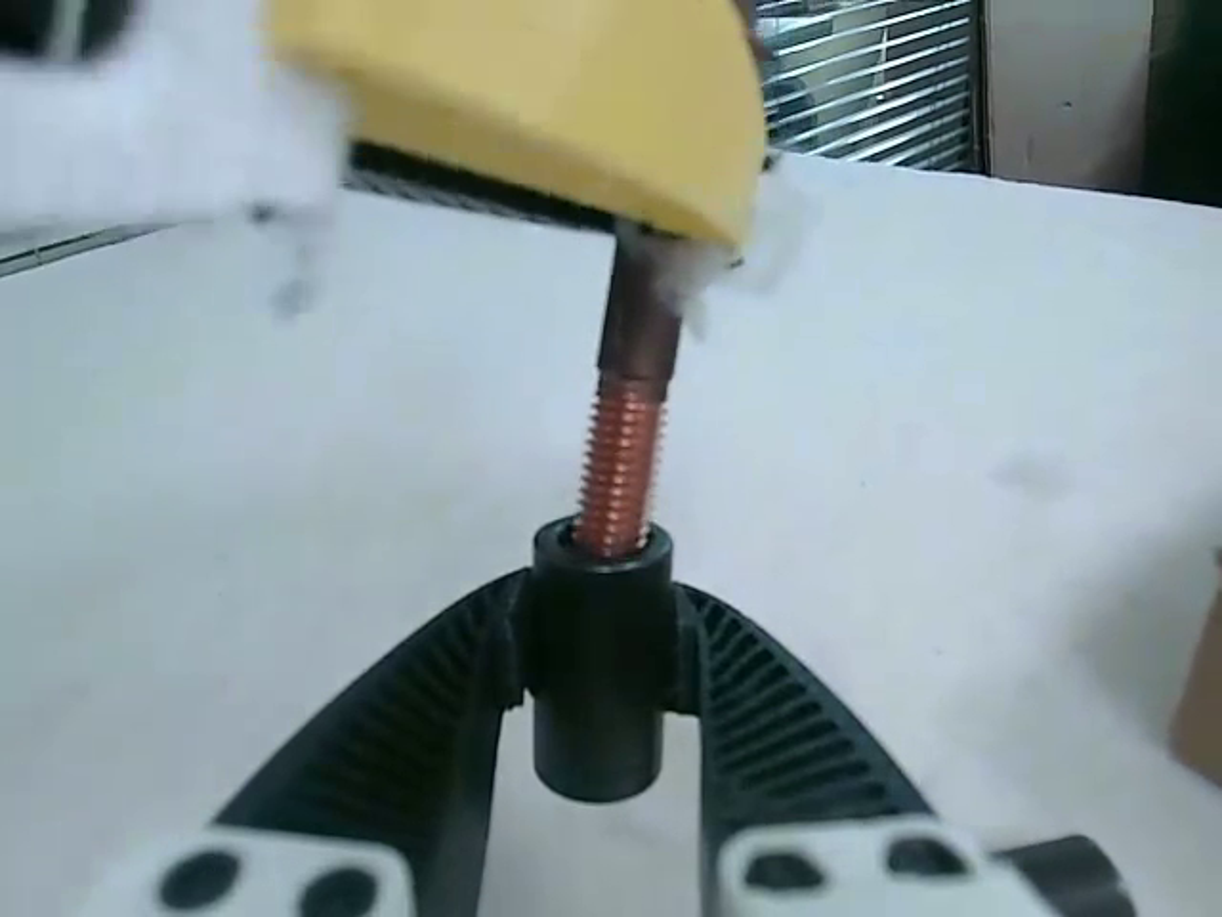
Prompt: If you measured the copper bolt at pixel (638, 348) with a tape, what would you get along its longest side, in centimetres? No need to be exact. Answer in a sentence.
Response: In the real world, the longest dimension of the copper bolt at pixel (638, 348) is about 4 cm.

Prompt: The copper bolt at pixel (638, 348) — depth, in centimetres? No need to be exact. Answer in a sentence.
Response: The copper bolt at pixel (638, 348) appears at a camera distance of 11 cm.

